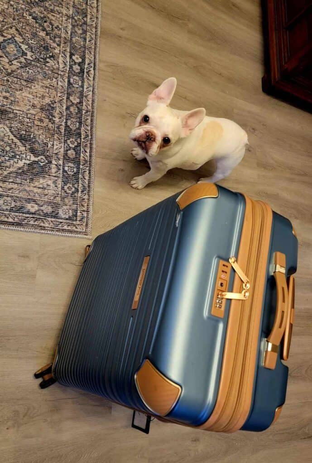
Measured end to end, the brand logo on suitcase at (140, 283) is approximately 4 inches.
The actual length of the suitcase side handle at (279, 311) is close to 9 inches.
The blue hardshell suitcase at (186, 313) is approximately 19 inches in width.
